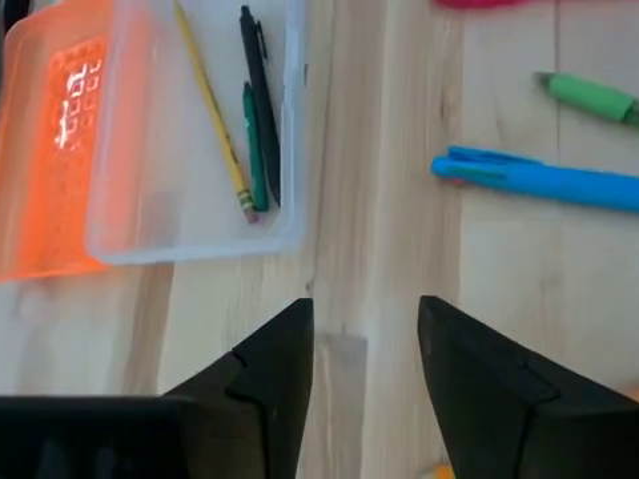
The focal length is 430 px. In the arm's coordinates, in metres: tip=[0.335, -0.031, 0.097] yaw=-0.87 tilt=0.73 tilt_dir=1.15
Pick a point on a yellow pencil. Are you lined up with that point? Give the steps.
Yellow pencil: pixel (216, 113)
Going straight down, the gripper lands at: (433, 346)
Gap right in the image ≈ -0.128 m
Gap up in the image ≈ 0.152 m
Image right, in the arm's axes = (cos(yaw), sin(yaw)) = (cos(-0.87), sin(-0.87)) = (0.645, -0.764)
Image up, in the arm's axes = (-sin(yaw), cos(yaw)) = (0.764, 0.645)
Move = gap right × image right + gap up × image up = -0.128 × (0.645, -0.764) + 0.152 × (0.764, 0.645) = (0.034, 0.196) m
Goal = tip + move = (0.335, -0.031) + (0.034, 0.196) = (0.369, 0.165) m
Distance to move = √(0.034² + 0.196²) = 0.199 m
Lined up (within 0.02 m)? 0.199 ≥ 0.02, so no
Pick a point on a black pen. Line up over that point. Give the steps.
Black pen: pixel (260, 99)
Going straight down, the gripper lands at: (433, 346)
Gap right in the image ≈ -0.092 m
Gap up in the image ≈ 0.151 m
Image right, in the arm's axes = (cos(yaw), sin(yaw)) = (cos(-0.87), sin(-0.87)) = (0.645, -0.764)
Image up, in the arm's axes = (-sin(yaw), cos(yaw)) = (0.764, 0.645)
Move = gap right × image right + gap up × image up = -0.092 × (0.645, -0.764) + 0.151 × (0.764, 0.645) = (0.056, 0.168) m
Goal = tip + move = (0.335, -0.031) + (0.056, 0.168) = (0.391, 0.137) m
Distance to move = √(0.056² + 0.168²) = 0.177 m
Already lined up (within 0.02 m)? 0.177 ≥ 0.02, so no
